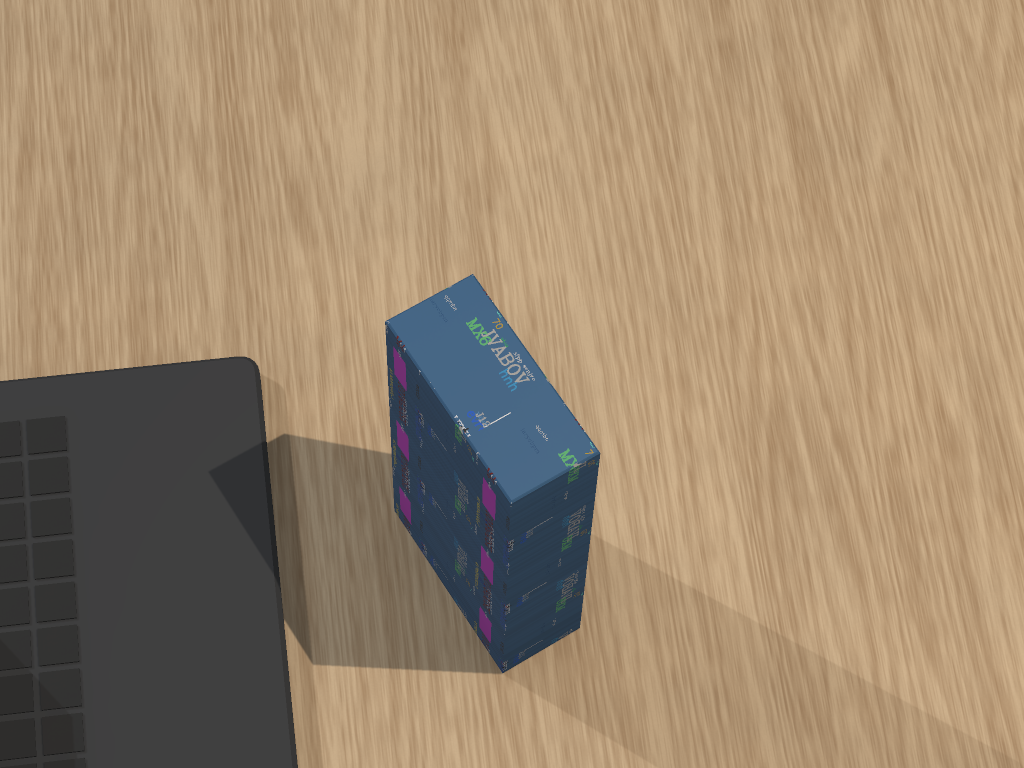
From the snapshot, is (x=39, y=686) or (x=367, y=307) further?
(x=367, y=307)

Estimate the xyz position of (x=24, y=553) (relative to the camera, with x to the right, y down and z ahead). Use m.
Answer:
(-0.201, 0.070, 1.085)

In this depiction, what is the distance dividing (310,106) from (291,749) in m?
0.311

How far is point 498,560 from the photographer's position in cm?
98.6

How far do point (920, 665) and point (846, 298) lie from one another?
0.173 metres

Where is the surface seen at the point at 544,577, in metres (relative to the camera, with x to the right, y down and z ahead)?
(0.012, 0.074, 1.012)

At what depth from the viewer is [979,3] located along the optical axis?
1.234m

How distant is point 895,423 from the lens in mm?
1135

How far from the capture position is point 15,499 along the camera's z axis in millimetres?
1097

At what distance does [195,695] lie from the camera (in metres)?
1.060

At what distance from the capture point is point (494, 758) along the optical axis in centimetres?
106.3

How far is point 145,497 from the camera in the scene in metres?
1.099

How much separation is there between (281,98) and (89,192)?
0.098 m

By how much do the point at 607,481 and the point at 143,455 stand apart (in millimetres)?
196

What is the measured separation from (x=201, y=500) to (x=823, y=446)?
0.265 m

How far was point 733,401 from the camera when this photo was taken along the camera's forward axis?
1138mm

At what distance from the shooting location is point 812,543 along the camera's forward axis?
3.637ft

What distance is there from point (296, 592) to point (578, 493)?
183mm

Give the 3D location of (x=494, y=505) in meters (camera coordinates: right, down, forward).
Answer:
(-0.006, 0.044, 0.949)
